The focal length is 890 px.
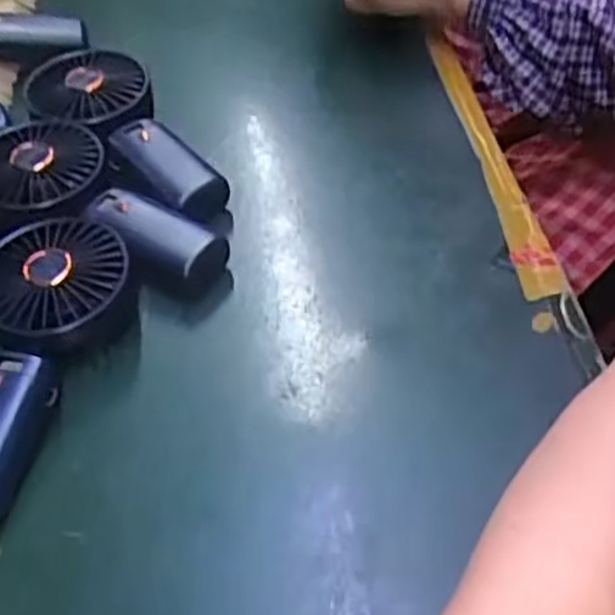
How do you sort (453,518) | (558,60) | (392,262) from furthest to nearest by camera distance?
1. (558,60)
2. (392,262)
3. (453,518)

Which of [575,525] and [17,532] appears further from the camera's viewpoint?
[17,532]

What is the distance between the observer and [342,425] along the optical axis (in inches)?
18.23

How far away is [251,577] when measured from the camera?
16.13 inches

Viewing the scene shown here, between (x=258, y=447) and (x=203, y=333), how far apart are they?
9.1 cm

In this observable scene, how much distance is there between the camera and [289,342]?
1.695 feet

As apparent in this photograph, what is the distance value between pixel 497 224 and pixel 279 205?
0.481 feet

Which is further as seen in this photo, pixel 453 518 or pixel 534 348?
pixel 534 348

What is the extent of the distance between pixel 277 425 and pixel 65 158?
0.250m

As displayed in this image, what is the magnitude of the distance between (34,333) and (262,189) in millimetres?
205

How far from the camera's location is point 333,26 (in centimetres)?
74.6

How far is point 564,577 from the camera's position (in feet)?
1.045

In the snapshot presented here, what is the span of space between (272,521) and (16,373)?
6.12 inches

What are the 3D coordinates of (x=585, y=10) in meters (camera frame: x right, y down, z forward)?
(0.196, -0.210, 0.633)

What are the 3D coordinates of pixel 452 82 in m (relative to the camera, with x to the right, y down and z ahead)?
(0.111, -0.172, 0.687)

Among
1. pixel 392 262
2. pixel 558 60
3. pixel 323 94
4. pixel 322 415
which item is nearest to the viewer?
pixel 322 415

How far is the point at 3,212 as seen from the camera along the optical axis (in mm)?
569

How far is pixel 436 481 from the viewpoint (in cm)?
43.2

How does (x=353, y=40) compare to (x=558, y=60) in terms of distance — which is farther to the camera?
(x=353, y=40)

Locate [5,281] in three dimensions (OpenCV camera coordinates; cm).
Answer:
(-17.0, -1.4, 50.4)

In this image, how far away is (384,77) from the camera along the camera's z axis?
70.5 centimetres

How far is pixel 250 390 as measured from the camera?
495 millimetres

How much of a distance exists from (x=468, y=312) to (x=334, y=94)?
28.2cm
